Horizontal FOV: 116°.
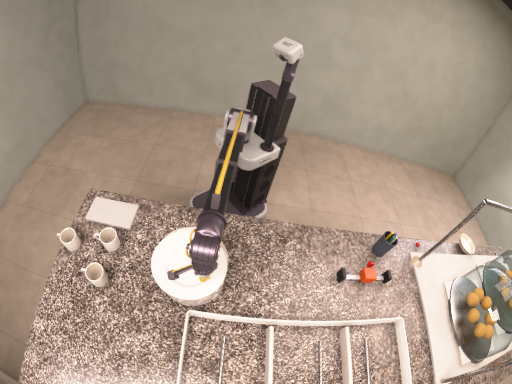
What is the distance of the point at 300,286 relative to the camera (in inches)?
40.46

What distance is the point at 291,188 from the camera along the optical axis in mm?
2692

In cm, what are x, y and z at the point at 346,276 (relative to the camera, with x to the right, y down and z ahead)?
(40.4, 37.7, 103.3)

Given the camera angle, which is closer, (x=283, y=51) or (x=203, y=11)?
(x=283, y=51)

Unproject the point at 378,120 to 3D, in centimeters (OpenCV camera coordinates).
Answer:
(175.8, -102.6, 322.7)

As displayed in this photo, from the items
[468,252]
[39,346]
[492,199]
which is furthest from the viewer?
[492,199]

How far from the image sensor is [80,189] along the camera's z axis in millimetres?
2090

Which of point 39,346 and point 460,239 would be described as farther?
point 460,239

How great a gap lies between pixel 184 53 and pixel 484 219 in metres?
5.189

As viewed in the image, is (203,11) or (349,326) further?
(203,11)

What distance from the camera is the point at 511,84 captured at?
229.5 centimetres

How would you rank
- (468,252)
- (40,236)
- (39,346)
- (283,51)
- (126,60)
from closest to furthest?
1. (39,346)
2. (283,51)
3. (468,252)
4. (40,236)
5. (126,60)

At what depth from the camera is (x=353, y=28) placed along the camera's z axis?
232.9 cm

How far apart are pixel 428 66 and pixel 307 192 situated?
7.902ft

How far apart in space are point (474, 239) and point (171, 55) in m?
5.057

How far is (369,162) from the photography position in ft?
11.142

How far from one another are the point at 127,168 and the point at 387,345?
2637 mm

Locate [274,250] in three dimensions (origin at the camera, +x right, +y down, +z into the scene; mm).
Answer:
(84, 267, 1126)

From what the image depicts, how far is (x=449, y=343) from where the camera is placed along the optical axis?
2.867 feet

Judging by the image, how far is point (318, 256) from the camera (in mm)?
1149

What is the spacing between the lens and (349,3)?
6.925ft

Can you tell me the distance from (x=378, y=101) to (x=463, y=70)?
4.840ft

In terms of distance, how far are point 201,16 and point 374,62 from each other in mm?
2141
